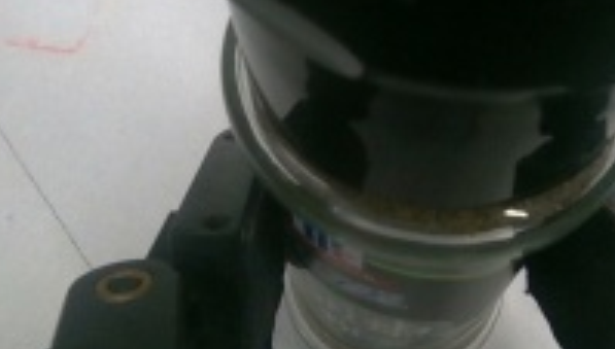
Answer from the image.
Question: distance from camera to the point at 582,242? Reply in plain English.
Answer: Close to 3.2 inches.

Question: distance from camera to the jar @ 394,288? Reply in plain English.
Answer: Close to 2.8 inches.

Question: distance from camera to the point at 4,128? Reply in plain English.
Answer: Close to 6.1 inches.

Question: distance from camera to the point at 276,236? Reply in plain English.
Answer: Close to 3.4 inches.

